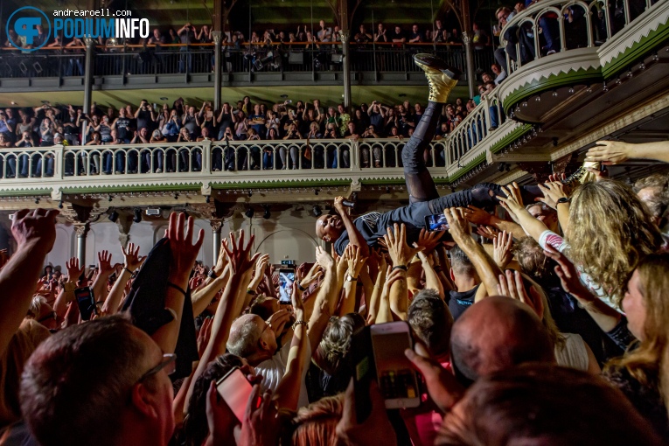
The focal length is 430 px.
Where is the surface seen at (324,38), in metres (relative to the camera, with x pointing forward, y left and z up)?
(13.50, 0.30, 5.78)

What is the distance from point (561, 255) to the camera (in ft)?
4.85

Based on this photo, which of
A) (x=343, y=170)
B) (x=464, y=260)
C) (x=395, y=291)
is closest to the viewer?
(x=395, y=291)

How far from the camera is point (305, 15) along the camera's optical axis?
15.1m

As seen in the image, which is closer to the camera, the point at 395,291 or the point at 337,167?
the point at 395,291

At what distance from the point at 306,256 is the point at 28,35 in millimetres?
11358

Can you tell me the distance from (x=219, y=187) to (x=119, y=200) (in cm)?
327

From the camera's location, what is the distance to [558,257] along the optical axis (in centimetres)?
148

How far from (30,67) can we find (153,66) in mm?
3932

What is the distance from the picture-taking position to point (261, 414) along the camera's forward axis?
946 millimetres

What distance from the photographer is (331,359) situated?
1.75 metres

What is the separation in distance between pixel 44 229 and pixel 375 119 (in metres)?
11.0

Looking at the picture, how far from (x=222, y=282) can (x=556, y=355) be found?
5.72 feet

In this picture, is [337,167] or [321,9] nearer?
[337,167]

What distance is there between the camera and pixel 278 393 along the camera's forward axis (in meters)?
1.39

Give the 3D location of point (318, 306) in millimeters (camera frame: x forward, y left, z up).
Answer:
(2023, 74, -393)

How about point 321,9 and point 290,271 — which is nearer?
point 290,271

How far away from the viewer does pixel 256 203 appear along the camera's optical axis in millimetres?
12375

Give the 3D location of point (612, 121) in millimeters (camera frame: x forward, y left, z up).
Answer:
(6129, -3964, 1452)

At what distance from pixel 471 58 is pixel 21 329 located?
12.9 meters

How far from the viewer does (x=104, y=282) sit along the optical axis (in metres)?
3.07

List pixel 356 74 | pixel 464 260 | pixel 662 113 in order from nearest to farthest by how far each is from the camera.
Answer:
1. pixel 464 260
2. pixel 662 113
3. pixel 356 74

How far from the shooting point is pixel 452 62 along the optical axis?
13523mm
